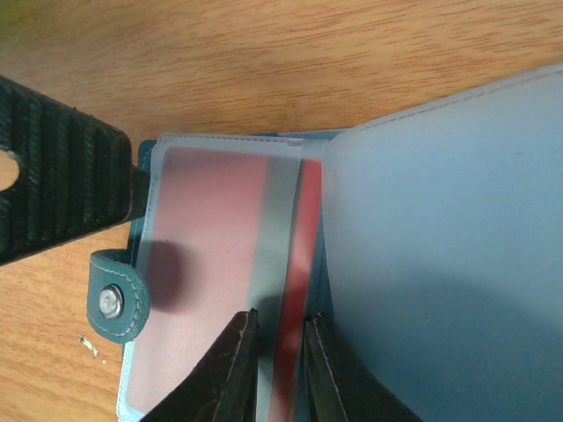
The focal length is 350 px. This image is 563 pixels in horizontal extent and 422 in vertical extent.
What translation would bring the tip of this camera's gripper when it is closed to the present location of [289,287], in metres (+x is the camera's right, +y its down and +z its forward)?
(0.002, -0.013, -0.004)

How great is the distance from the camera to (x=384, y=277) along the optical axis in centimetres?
8.4

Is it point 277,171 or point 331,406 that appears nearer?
point 331,406

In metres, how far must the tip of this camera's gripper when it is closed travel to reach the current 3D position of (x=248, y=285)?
0.016

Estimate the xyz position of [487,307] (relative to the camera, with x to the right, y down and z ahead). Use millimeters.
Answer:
(46, 22, 75)

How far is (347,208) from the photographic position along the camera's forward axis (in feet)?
0.288

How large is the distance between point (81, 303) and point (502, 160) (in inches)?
6.21

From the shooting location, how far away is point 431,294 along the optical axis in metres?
0.079

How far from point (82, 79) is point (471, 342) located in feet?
0.583

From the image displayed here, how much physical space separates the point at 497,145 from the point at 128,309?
0.331 ft

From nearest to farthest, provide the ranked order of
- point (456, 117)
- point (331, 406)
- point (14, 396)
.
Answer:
point (331, 406), point (456, 117), point (14, 396)

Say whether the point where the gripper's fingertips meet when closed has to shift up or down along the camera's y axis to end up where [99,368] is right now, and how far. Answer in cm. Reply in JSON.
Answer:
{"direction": "down", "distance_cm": 3.0}

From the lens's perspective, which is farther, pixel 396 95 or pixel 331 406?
pixel 396 95

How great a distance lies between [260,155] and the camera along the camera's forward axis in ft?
0.318

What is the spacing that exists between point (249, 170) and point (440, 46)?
0.199ft

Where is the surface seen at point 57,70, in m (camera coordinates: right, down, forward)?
(-0.106, -0.066, 0.164)

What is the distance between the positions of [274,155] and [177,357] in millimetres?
67

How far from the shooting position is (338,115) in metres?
0.101

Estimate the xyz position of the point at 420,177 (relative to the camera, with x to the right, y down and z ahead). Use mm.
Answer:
(34, -7, 82)

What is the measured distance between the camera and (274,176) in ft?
0.311

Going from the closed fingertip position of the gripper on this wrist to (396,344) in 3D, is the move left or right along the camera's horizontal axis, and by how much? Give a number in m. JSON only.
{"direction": "right", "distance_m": 0.027}

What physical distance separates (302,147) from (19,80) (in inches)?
6.84

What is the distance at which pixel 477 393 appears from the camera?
7.5 centimetres

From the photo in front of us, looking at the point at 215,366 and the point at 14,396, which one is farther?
the point at 14,396

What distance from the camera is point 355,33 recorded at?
0.101 m

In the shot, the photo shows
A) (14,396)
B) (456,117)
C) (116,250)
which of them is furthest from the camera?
(14,396)

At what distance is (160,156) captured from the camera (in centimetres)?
11.1
